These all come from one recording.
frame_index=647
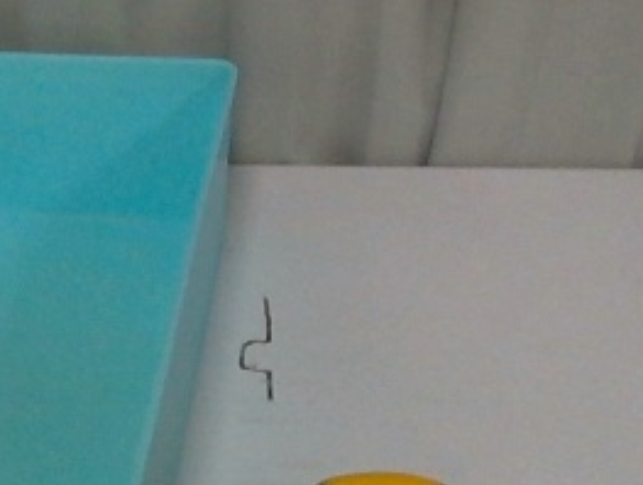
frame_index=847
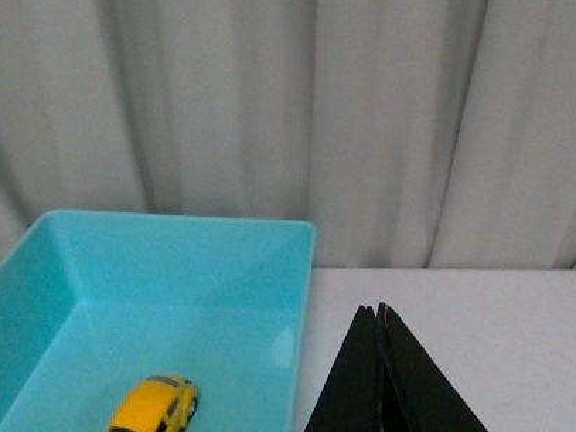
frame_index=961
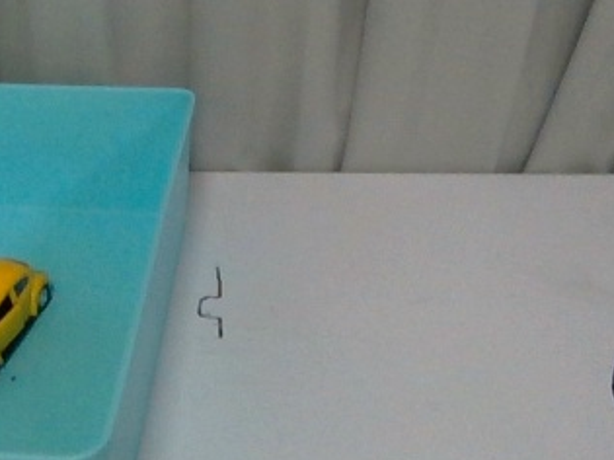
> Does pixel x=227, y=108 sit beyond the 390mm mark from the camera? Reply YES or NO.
YES
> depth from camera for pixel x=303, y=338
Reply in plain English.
Roughly 479mm.
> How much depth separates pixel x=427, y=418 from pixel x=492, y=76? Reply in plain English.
My estimate is 123mm.
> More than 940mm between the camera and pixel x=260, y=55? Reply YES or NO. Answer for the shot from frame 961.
NO
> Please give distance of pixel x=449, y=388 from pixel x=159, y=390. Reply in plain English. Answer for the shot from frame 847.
372mm or so.
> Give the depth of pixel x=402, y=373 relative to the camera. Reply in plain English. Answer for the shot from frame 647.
475mm, roughly.
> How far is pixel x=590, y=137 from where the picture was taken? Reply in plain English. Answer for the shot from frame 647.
About 608mm from the camera.
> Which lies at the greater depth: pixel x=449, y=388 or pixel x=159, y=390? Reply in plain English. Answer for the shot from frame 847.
Pixel x=159, y=390 is deeper.
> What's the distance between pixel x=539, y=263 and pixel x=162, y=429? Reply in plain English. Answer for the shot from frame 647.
Approximately 276mm.
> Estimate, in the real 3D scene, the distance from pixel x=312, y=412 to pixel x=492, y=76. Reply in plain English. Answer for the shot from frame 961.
Around 275mm, point to point.
